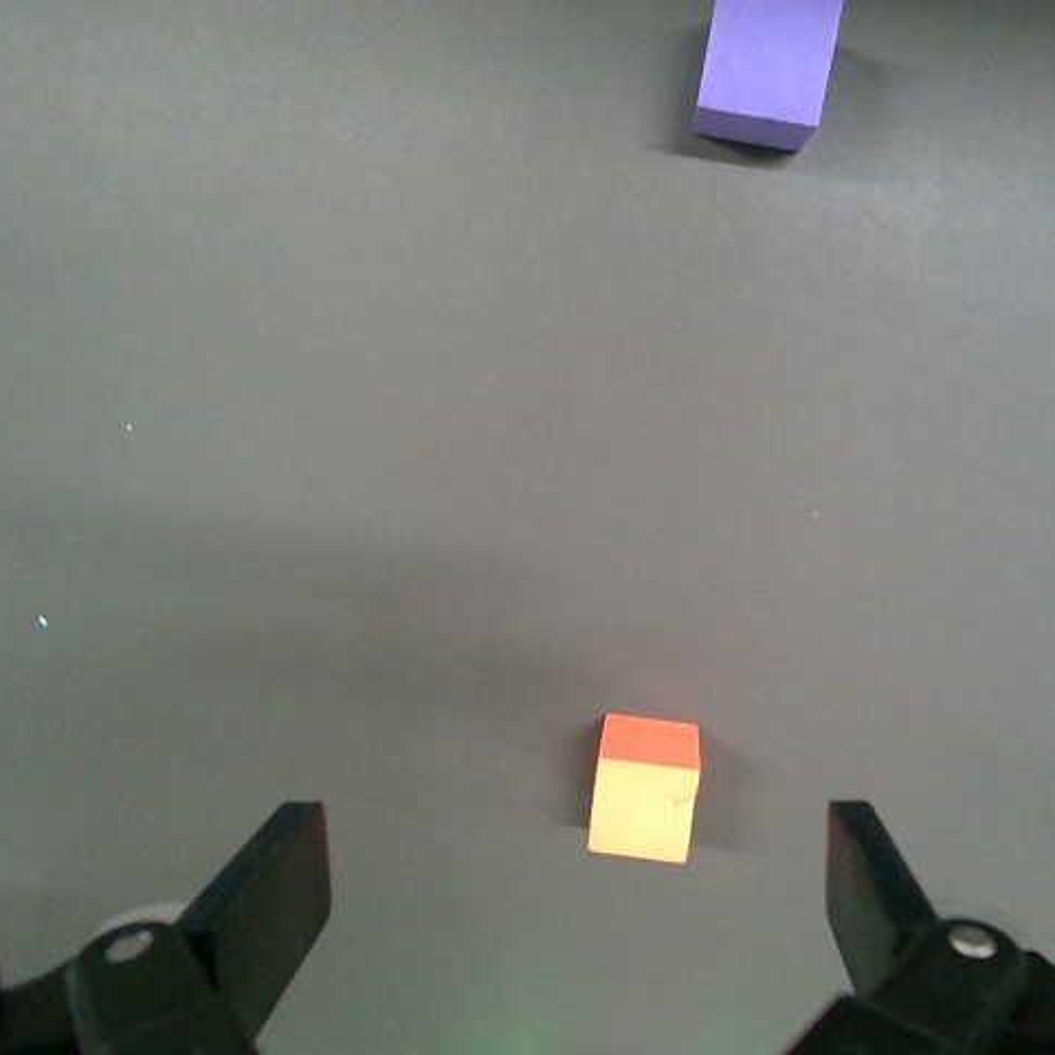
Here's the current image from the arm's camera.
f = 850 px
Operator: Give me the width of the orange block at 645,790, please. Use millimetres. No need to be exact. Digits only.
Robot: 61
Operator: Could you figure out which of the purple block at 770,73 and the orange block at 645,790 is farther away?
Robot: orange block
